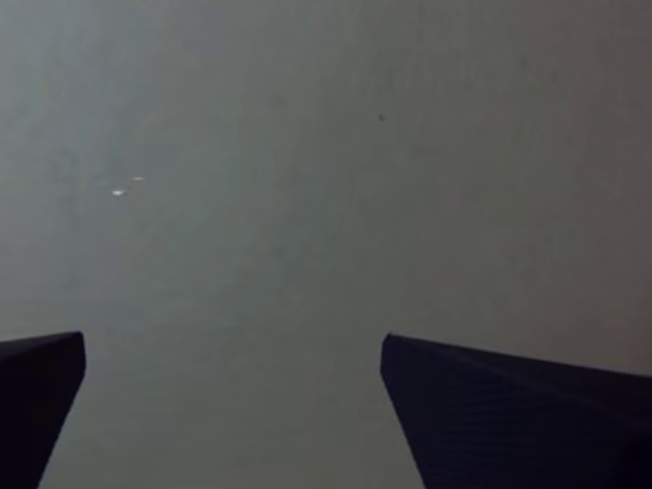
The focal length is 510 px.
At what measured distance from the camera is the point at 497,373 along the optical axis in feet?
0.24

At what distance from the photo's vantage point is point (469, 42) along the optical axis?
58.4 centimetres

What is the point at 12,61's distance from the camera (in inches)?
19.62

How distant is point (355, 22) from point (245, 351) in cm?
40.9

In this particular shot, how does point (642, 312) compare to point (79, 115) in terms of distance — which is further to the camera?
point (642, 312)

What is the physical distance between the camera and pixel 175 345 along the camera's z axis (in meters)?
0.55

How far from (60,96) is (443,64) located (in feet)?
1.52

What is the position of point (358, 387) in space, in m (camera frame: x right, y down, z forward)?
(0.042, 0.169, 0.581)

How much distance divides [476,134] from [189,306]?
0.40 meters

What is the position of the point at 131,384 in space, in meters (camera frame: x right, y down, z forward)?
(-0.223, 0.169, 0.546)

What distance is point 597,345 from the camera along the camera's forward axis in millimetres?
620

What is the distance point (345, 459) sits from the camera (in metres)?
0.58

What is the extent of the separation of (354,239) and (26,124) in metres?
0.41

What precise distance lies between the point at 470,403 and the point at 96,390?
566 mm

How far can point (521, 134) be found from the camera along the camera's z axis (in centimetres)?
59.7

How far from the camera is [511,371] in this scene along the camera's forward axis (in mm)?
71

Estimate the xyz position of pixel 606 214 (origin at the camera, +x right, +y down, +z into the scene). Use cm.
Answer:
(38.9, -3.5, 61.5)

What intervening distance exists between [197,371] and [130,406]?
0.10 meters

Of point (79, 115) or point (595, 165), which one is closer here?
point (79, 115)

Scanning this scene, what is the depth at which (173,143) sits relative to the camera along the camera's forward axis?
1.766 ft

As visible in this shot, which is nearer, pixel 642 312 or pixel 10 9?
pixel 10 9
